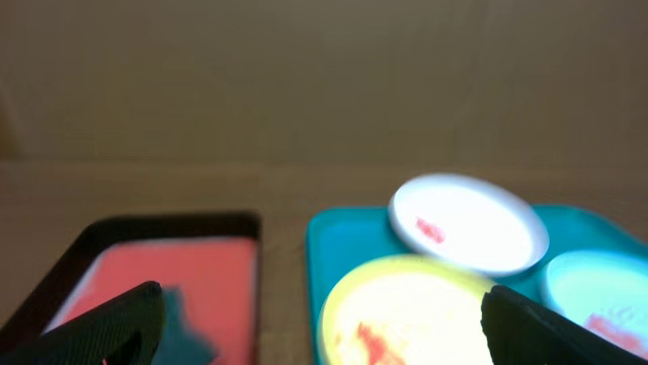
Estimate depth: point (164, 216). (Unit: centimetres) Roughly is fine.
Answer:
38
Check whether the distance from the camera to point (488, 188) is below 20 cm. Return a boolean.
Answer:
False
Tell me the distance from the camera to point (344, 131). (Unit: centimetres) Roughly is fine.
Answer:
61
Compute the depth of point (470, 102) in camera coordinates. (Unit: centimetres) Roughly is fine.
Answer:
60
